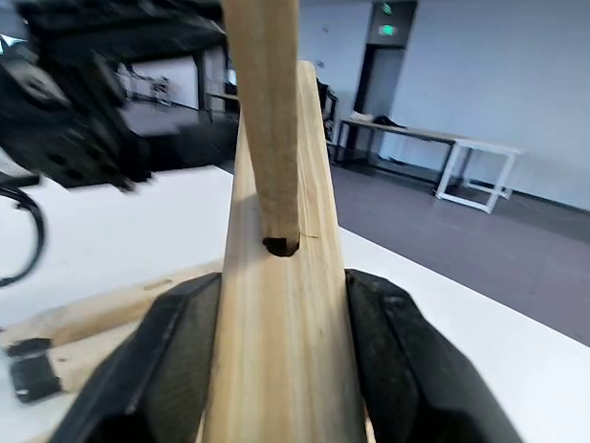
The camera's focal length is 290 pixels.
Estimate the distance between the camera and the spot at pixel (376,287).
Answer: 7.7 cm
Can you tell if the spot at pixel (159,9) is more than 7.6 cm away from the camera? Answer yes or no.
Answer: yes
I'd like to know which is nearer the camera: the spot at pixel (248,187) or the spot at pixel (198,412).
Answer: the spot at pixel (198,412)
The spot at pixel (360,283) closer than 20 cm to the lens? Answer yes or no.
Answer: yes
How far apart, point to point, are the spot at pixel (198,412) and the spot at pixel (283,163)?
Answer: 6.4 cm
